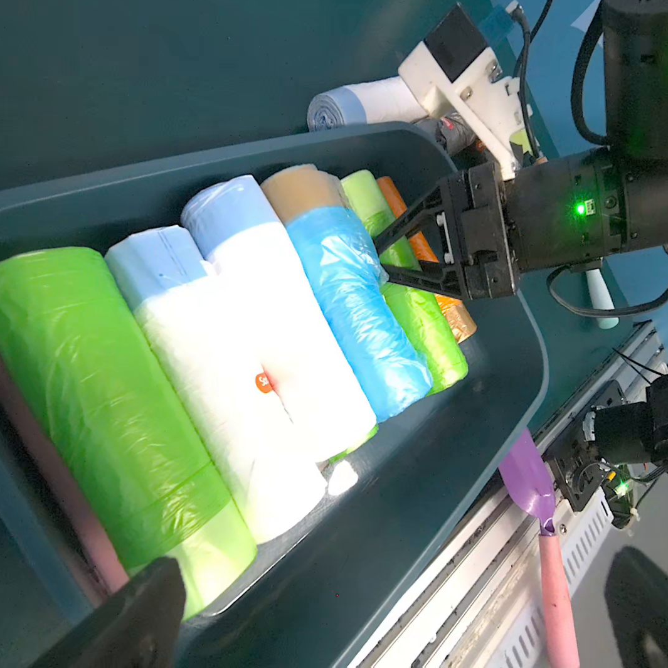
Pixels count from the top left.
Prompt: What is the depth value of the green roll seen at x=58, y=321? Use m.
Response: I'd say 0.158m.

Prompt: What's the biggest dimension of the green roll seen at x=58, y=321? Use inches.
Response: 5.6in.

